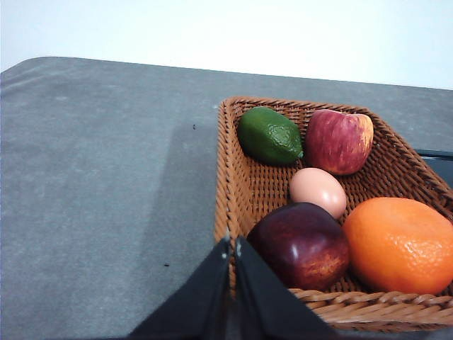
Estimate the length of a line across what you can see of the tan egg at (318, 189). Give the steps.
Physical size ≈ 5.3 cm
Endpoints: (291, 179), (346, 201)
Size in pixels = √((346 - 291)² + (201 - 179)²) = 59 px
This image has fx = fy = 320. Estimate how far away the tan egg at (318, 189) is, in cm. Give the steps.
Depth = focal length × physical size / size in pixels = 320 × 5.3 / 59 = 28.7 cm
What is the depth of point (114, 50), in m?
0.669
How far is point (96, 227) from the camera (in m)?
0.283
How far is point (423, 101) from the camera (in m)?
0.662
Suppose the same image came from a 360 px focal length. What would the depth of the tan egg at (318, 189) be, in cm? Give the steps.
Depth = focal length × physical size / size in pixels = 360 × 5.3 / 59 = 32.3 cm
